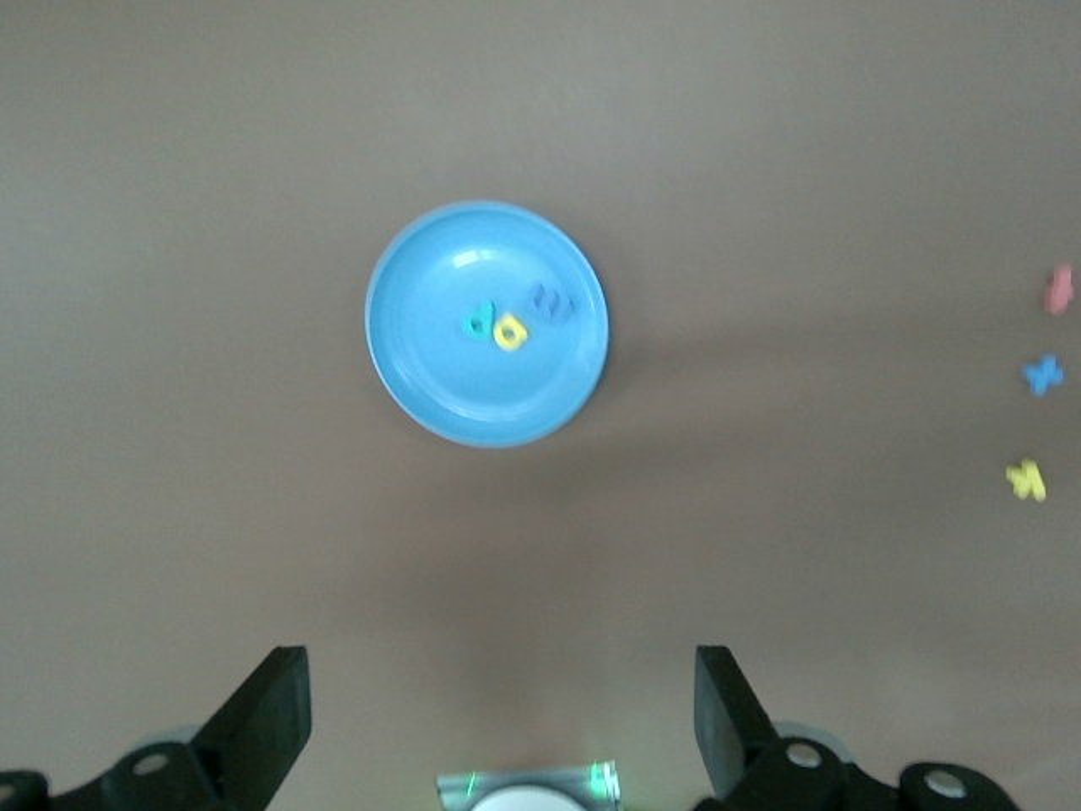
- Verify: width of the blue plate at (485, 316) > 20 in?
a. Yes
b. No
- b.
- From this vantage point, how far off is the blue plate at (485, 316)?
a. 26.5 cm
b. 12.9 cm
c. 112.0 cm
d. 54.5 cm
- d.
